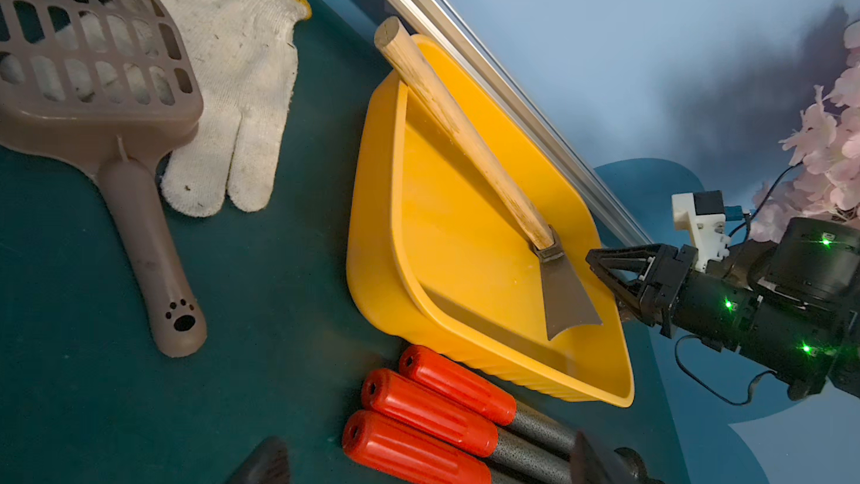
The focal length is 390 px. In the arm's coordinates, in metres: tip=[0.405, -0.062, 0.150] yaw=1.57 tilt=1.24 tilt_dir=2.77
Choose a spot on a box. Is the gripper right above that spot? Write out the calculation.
Box: at (391, 260)
Going straight down, the gripper lands at: (204, 470)
Error right in the image ≈ 0.046 m
Error up in the image ≈ 0.091 m
Image right, in the arm's axes = (cos(yaw), sin(yaw)) = (cos(1.57), sin(1.57)) = (0.001, 1.000)
Image up, in the arm's axes = (-sin(yaw), cos(yaw)) = (-1.000, 0.001)
Move = error right × image right + error up × image up = 0.046 × (0.001, 1.000) + 0.091 × (-1.000, 0.001) = (-0.091, 0.046) m
Goal = tip + move = (0.405, -0.062) + (-0.091, 0.046) = (0.314, -0.016) m
Length of the move = √((-0.091)² + 0.046²) = 0.102 m
Lined up (within 0.02 m)? 0.102 ≥ 0.02, so no
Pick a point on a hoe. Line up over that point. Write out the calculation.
Hoe: at (458, 126)
Going straight down, the gripper lands at: (204, 470)
Error right in the image ≈ 0.096 m
Error up in the image ≈ 0.218 m
Image right, in the arm's axes = (cos(yaw), sin(yaw)) = (cos(1.57), sin(1.57)) = (0.001, 1.000)
Image up, in the arm's axes = (-sin(yaw), cos(yaw)) = (-1.000, 0.001)
Move = error right × image right + error up × image up = 0.096 × (0.001, 1.000) + 0.218 × (-1.000, 0.001) = (-0.218, 0.096) m
Goal = tip + move = (0.405, -0.062) + (-0.218, 0.096) = (0.187, 0.034) m
Length of the move = √((-0.218)² + 0.096²) = 0.238 m
Already lined up (within 0.02 m)? 0.238 ≥ 0.02, so no
